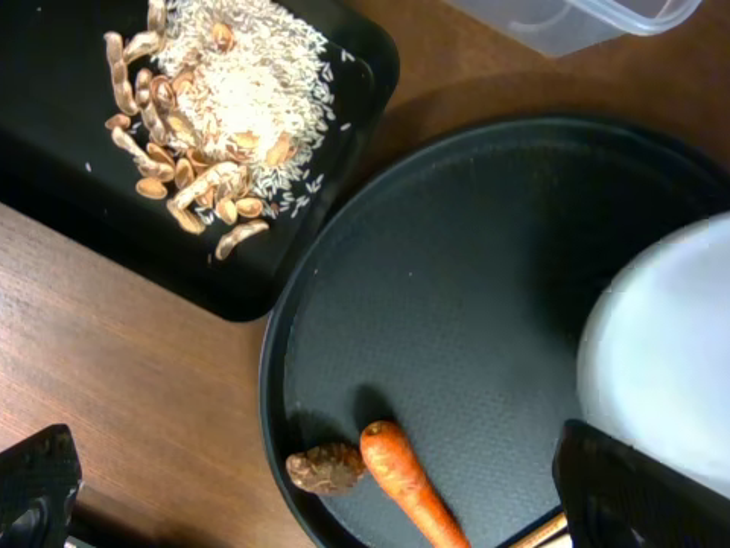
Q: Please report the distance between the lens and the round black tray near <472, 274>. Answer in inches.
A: 13.3 in
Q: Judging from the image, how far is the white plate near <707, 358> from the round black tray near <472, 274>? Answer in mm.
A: 137 mm
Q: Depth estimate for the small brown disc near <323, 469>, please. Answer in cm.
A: 33.0 cm
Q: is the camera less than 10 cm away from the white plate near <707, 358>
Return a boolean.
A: false
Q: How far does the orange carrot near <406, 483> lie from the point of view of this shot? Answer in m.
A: 0.332 m
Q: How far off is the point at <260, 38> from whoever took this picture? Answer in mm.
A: 294 mm
